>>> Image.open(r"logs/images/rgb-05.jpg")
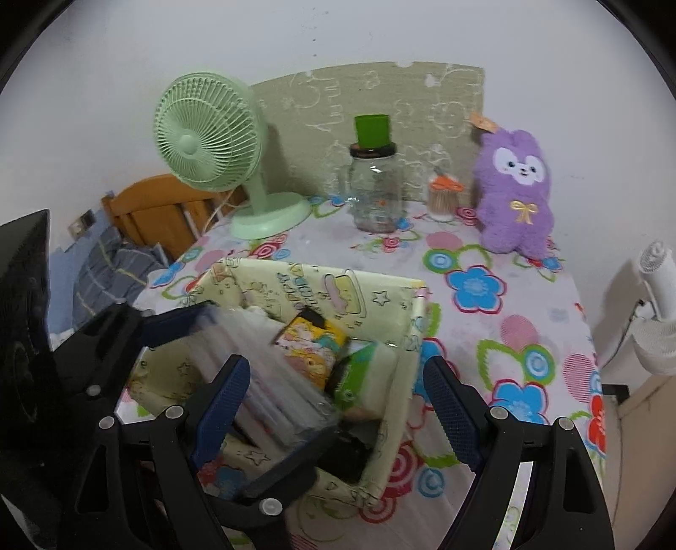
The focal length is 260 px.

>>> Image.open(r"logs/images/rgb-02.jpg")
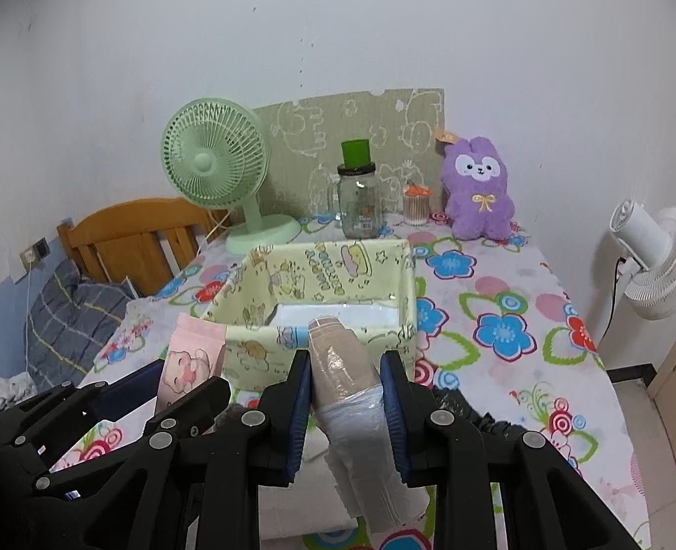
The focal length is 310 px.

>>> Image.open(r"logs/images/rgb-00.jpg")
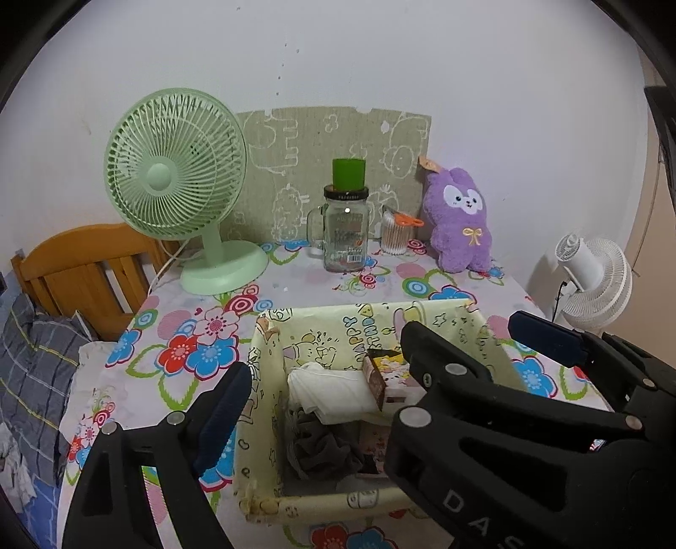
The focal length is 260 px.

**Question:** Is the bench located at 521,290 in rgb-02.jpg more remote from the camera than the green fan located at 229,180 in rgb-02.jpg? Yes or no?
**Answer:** no

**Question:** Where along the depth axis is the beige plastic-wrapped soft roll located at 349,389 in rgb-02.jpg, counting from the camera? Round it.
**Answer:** 11 centimetres

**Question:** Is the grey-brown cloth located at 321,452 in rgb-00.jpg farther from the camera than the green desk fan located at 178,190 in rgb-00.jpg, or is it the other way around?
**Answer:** the green desk fan

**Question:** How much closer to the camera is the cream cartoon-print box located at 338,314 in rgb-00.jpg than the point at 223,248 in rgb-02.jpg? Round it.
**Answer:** 44 centimetres

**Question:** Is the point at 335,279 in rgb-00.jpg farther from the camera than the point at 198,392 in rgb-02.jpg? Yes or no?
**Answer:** yes

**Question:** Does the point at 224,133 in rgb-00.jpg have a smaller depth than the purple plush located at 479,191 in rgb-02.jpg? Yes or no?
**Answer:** yes

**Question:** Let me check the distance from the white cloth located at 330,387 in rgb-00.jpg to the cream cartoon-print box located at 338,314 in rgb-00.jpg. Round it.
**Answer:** 6 centimetres

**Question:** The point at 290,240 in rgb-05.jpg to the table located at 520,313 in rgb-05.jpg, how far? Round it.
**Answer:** 37 centimetres

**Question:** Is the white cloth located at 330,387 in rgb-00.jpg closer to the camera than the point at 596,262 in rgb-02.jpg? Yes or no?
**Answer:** yes

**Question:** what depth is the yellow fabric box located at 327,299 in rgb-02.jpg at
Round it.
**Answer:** 40 centimetres

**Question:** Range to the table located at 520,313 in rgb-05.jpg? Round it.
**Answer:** 26 centimetres

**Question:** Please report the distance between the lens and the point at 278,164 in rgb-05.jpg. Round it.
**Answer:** 54 centimetres

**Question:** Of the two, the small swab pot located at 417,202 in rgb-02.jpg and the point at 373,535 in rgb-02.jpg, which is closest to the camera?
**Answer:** the point at 373,535 in rgb-02.jpg

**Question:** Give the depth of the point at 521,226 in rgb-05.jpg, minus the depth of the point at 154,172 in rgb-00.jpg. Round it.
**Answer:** 8 centimetres

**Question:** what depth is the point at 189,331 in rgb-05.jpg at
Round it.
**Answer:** 14 centimetres

